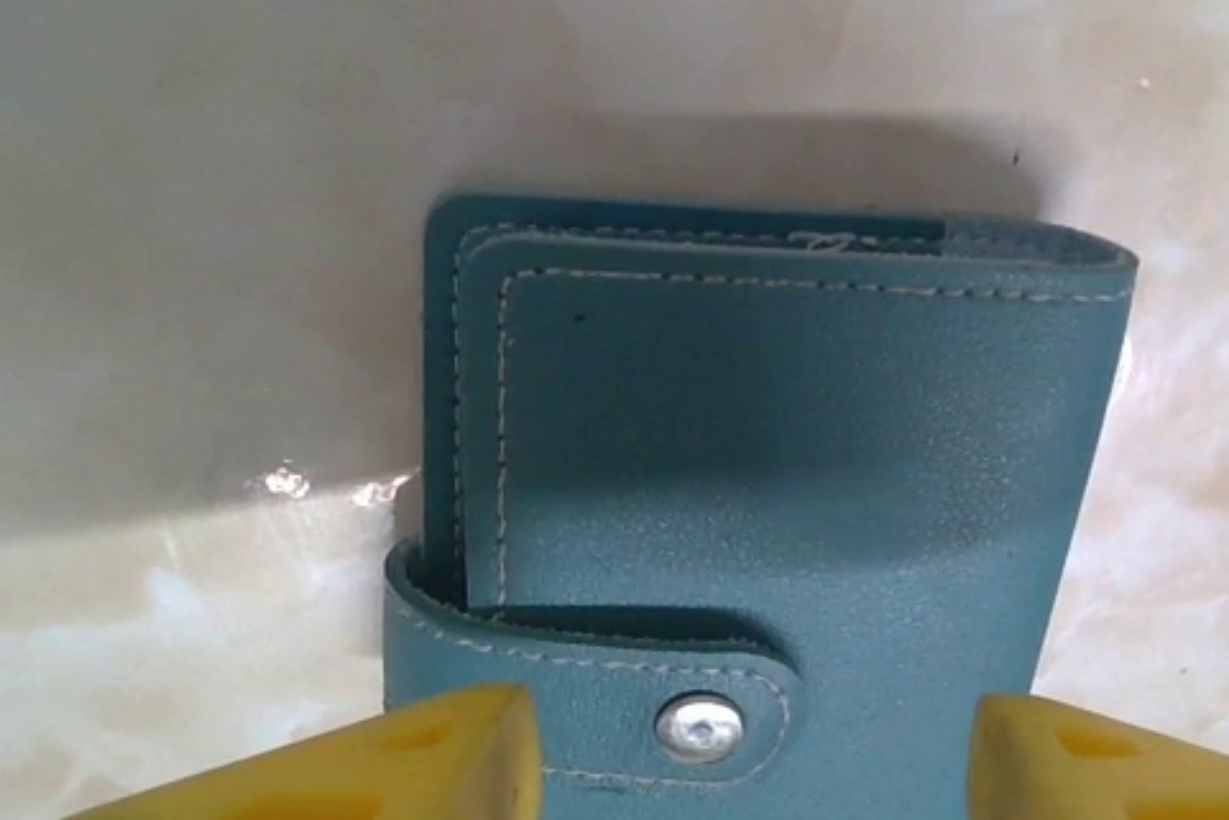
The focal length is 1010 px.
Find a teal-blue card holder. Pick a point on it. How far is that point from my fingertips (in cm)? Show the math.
Where the fingertips would meet: pixel (755, 738), depth ~ 9.4 cm
Teal-blue card holder: pixel (755, 463), depth ~ 10.2 cm
Ahead = object depth - fingertip depth = 10.2 - 9.4 = 0.8 cm
Right of the fingertips ~ 0.0 cm
Down from the fingertips ~ -2.5 cm
Straight-line distance = sqrt(ahead**2 + right**2 + down**2) = sqrt(0.8**2 + 0.0**2 + (-2.5)**2) = 2.6 cm
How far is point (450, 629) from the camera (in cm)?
10.5
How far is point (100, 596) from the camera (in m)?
0.114
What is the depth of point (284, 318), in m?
0.106
